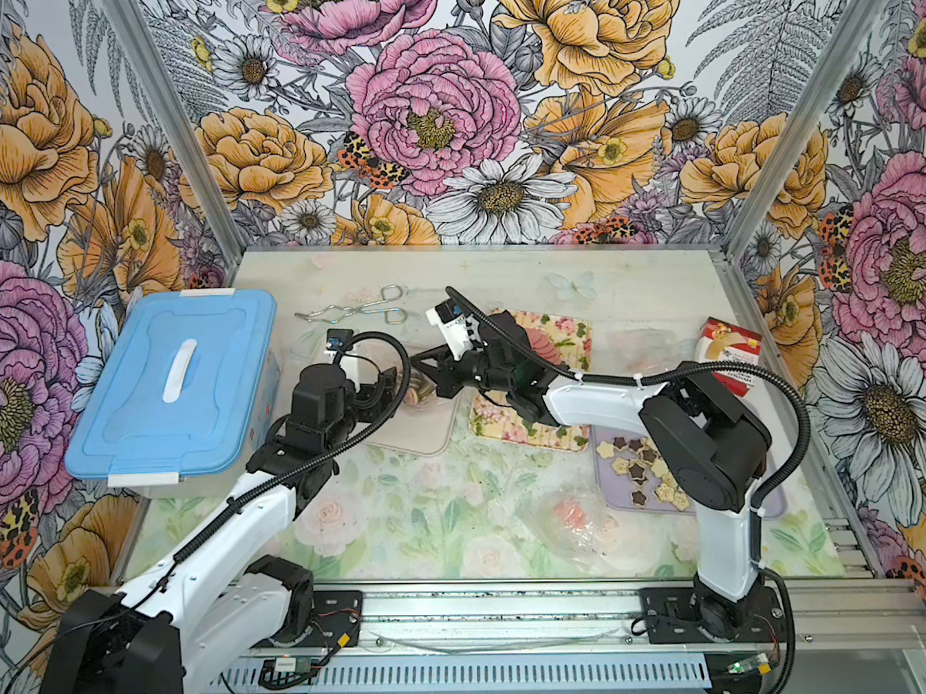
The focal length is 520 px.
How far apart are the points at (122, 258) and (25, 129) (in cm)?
24.9
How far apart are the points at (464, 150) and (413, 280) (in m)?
0.31
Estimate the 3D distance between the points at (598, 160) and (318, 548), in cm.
89.9
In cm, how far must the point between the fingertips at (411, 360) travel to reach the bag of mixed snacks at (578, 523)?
36.6
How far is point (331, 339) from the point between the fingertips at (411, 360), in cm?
19.1
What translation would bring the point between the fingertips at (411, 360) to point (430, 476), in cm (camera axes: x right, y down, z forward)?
3.2, 19.9, 1.2
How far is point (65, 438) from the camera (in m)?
0.74
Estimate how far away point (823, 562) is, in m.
0.81
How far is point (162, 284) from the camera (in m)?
0.99
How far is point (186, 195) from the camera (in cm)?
106.5
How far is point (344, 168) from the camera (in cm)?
112.0
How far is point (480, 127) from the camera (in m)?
1.05
